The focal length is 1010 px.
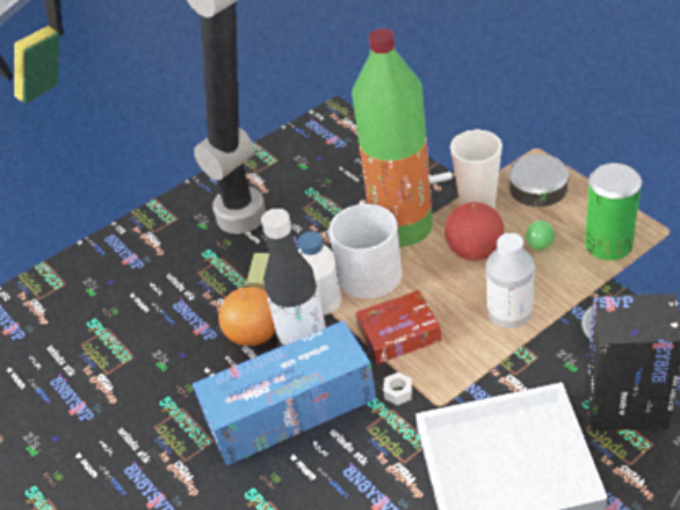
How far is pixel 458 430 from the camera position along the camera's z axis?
1.170m

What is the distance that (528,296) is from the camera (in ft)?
4.071

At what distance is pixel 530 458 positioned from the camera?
113.0cm

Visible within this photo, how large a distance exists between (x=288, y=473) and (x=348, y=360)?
0.484 ft

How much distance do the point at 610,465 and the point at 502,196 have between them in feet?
1.544

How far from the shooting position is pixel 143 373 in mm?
1299

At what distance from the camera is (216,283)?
139.7 cm

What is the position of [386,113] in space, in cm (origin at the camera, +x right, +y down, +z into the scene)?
(5.8, -17.3, 124.0)

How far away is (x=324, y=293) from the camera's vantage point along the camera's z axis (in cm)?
130.1

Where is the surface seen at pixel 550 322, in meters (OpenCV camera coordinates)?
(0.269, 0.087, 1.269)

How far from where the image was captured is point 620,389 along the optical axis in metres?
1.089

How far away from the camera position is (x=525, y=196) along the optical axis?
1412 mm

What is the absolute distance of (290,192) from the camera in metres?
1.514

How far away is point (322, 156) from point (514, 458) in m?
0.621

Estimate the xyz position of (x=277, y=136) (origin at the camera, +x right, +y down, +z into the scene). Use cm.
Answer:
(-9.8, -18.6, 161.2)
